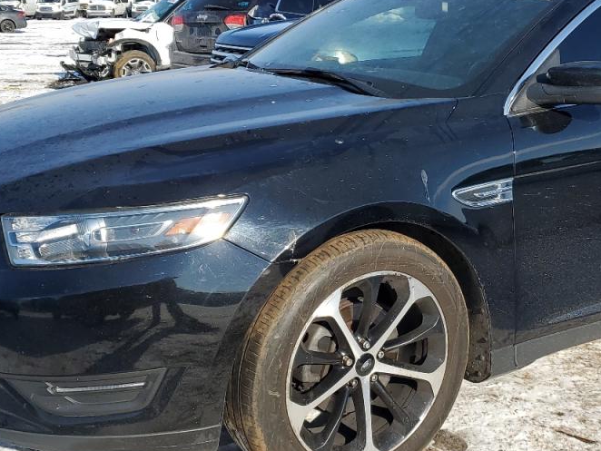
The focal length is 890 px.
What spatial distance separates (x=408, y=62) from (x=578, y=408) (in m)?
1.48

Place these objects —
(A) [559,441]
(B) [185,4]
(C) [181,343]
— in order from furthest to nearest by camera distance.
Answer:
1. (B) [185,4]
2. (A) [559,441]
3. (C) [181,343]

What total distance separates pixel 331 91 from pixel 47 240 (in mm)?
1178

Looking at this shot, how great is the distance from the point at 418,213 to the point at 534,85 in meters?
0.70

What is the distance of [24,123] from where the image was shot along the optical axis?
3181 millimetres

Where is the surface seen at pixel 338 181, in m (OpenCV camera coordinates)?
(0.11, -0.13, 2.61)

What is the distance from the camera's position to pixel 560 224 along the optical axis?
9.94ft

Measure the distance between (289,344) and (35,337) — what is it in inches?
26.2

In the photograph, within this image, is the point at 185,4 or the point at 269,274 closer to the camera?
the point at 269,274

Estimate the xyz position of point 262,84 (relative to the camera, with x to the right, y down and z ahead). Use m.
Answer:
(-0.14, -0.53, 3.41)

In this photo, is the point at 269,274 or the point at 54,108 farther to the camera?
the point at 54,108

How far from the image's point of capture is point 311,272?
2.55 meters

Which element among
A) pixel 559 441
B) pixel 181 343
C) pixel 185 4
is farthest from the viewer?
pixel 185 4

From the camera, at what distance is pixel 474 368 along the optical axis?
10.0 feet

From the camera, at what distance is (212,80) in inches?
143

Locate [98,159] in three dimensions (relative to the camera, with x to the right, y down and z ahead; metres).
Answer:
(-0.57, -0.19, 2.64)

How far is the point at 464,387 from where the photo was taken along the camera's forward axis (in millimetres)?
3540

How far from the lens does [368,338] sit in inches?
107

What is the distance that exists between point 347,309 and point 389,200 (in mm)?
367

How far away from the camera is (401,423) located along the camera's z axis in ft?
9.27

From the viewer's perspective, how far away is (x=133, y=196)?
2461 mm

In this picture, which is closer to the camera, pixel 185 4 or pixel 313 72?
pixel 313 72

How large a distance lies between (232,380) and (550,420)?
1.34 metres
